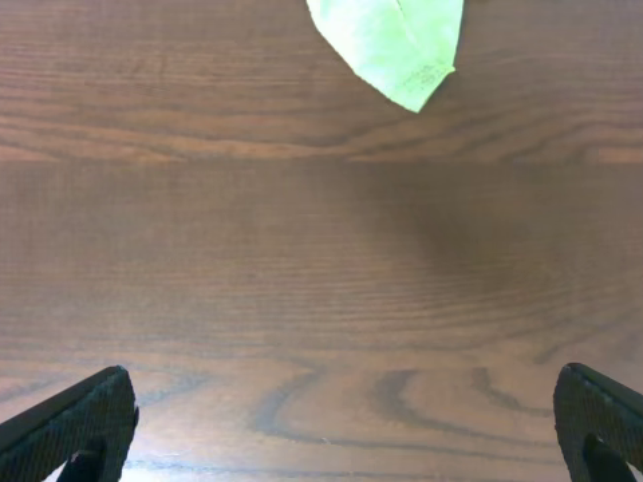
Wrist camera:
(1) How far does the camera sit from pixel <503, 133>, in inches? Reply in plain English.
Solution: In this image, the depth of pixel <503, 133> is roughly 15.8 in.
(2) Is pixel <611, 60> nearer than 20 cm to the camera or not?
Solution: no
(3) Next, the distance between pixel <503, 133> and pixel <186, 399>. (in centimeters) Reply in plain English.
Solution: Going straight from pixel <503, 133> to pixel <186, 399> covers 35.6 cm.
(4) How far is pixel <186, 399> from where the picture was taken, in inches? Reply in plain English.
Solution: Seen from the camera, pixel <186, 399> lies at a depth of 12.9 in.
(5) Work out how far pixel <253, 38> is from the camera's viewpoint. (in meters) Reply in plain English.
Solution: From the viewpoint of this photo, pixel <253, 38> is 0.419 m away.
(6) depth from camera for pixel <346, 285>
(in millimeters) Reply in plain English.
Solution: The distance between the lens and pixel <346, 285> is 355 mm.
